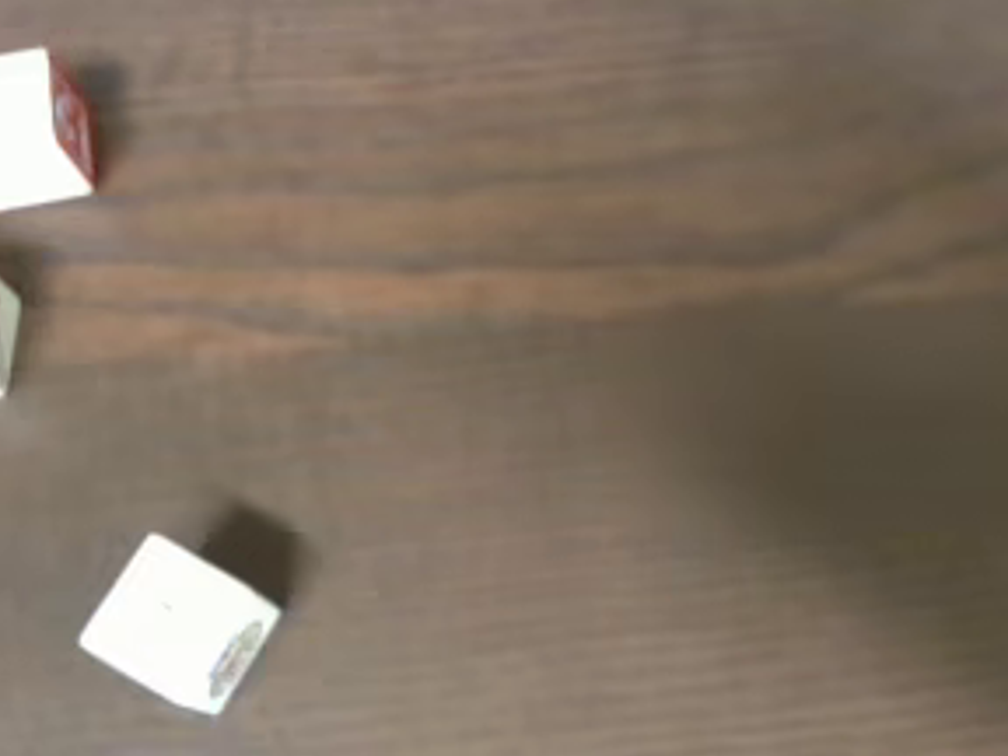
To grasp the cube @ (176, 631), the gripper must open about 3.7 centimeters.
